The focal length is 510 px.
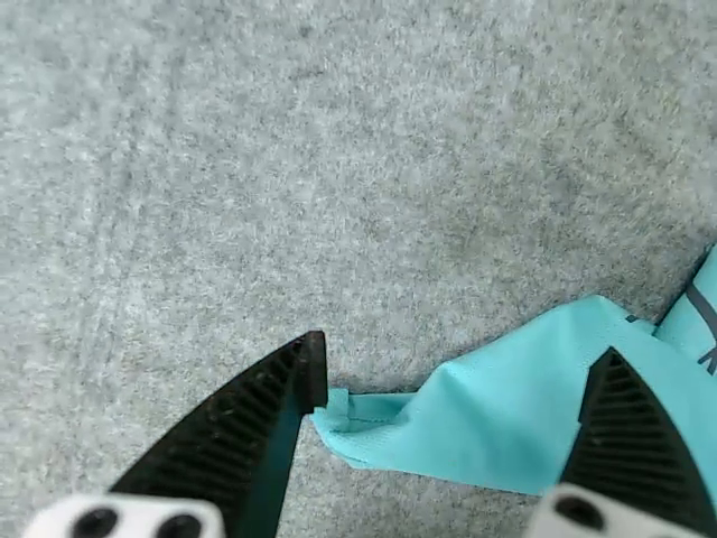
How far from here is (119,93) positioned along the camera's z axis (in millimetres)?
178

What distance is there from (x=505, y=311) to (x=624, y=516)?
0.131 metres

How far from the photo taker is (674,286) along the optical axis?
19.7cm

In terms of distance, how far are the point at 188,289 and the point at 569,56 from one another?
0.526 feet

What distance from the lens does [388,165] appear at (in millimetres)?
185

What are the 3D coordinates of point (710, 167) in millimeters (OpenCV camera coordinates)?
(135, -35, 187)

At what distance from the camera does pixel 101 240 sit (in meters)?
0.189

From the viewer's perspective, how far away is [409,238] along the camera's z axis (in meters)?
0.191

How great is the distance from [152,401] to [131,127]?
105mm

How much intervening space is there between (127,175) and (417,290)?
115mm

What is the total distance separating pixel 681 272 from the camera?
195 mm

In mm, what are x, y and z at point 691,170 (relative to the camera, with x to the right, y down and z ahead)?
(127, -34, 187)

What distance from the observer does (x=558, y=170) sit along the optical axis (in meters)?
0.186

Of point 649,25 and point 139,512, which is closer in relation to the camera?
point 139,512

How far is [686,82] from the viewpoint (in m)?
0.180

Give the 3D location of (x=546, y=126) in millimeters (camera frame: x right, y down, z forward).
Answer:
(72, -49, 183)

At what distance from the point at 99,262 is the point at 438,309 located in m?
0.129

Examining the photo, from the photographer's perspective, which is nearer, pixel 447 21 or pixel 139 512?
pixel 139 512

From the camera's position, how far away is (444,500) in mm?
213

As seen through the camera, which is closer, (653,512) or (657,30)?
(653,512)

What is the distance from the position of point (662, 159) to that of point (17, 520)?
293 mm
